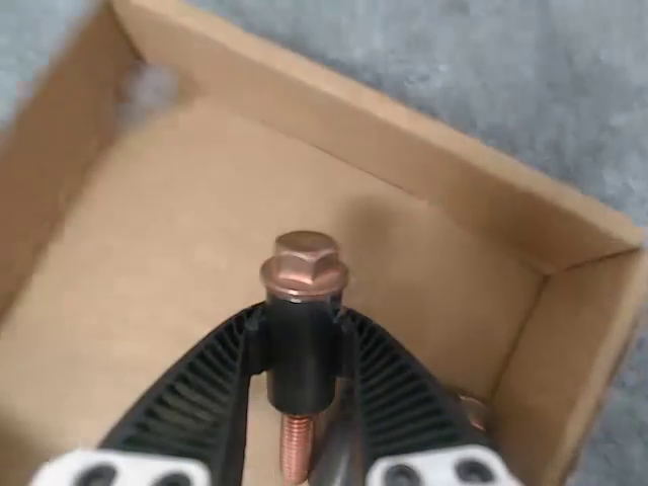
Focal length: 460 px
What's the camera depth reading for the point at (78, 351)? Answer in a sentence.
It's 6.7 inches away.

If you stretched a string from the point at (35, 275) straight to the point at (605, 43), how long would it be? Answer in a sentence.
It comes to 9.9 inches.

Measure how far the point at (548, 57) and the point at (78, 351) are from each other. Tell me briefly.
About 8.7 inches, straight-line.

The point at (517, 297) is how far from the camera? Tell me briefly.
Somewhere near 6.8 inches.

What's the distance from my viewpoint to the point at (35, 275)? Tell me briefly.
Somewhere near 6.9 inches.

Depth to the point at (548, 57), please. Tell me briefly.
Approximately 7.6 inches.

